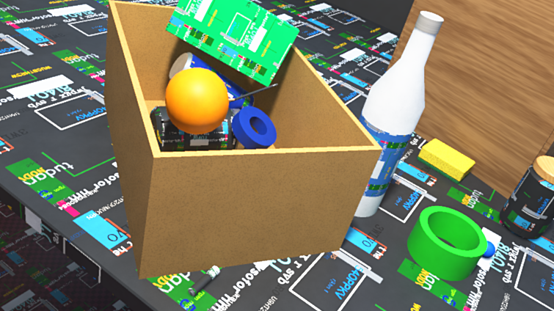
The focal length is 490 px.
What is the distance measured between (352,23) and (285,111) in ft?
2.577

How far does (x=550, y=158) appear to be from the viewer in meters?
0.760

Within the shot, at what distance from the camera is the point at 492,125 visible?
86.0 cm

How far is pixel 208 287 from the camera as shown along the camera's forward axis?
0.566m

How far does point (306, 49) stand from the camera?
1209mm

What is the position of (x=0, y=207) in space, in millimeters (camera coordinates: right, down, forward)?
(-756, 143, 1379)

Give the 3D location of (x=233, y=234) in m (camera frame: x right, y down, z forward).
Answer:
(-0.049, 0.089, 0.564)

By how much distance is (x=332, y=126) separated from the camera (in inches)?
25.71

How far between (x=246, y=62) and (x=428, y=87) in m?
0.404

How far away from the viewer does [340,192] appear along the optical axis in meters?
0.587

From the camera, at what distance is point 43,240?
1.324 m

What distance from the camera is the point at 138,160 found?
1.752 feet

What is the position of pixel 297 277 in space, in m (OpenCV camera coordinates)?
(0.025, 0.150, 0.607)

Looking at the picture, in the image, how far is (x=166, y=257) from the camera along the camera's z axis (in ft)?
1.795

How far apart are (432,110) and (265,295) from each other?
1.804ft

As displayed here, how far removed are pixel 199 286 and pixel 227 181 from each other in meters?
0.130
